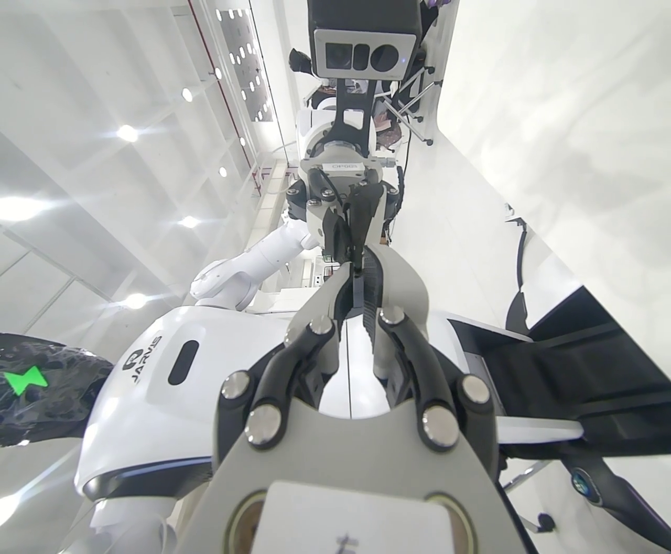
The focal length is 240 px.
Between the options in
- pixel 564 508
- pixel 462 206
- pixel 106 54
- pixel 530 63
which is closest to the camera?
pixel 530 63

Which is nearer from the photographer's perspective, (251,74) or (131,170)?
(131,170)

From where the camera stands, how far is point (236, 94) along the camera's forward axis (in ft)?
19.045

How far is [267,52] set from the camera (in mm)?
5230

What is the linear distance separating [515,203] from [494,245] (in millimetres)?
1294

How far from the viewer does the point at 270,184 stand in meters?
6.736

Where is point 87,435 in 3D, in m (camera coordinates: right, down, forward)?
(-0.391, 0.256, 0.337)

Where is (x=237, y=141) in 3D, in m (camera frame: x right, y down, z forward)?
(-3.161, -3.138, 6.208)

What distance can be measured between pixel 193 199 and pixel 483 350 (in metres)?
5.990

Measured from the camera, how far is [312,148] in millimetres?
241

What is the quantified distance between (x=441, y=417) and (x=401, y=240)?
3867 mm

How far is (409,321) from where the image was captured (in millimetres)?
88

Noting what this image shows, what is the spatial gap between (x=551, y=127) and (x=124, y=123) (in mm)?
5917

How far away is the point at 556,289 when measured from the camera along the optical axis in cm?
62.3

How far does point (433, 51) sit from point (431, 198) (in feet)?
4.468

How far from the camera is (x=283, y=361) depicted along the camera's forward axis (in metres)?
0.073

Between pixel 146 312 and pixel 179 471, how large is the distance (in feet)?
18.346

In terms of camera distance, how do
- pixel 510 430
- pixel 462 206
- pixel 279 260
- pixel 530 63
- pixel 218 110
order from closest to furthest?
pixel 530 63 < pixel 510 430 < pixel 279 260 < pixel 462 206 < pixel 218 110

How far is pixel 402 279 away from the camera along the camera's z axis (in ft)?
0.331

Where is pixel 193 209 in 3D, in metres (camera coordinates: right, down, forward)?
(-3.498, -1.069, 5.026)

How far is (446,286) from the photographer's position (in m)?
2.166

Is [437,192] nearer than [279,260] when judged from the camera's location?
No

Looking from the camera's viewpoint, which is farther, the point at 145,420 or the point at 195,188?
the point at 195,188
